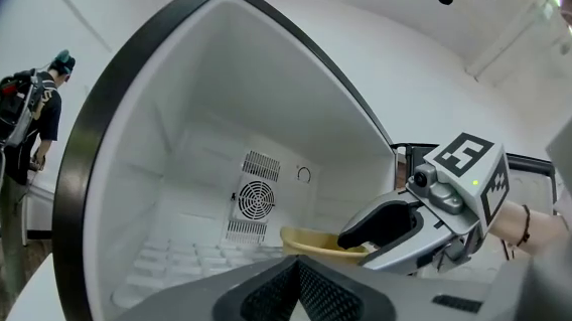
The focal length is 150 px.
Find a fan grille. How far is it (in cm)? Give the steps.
Location: (257, 195)
Endpoints: (242, 213), (269, 187)
Apparent size = sqrt((269 - 242)**2 + (213 - 187)**2) = 37 px
Physical size ~ 7.8 cm
Distance from the camera = focal length * physical size / apparent size = 150 * 7.8 / 37 = 31.6 cm
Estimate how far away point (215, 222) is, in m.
0.259
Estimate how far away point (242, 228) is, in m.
0.293
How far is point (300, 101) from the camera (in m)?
0.193
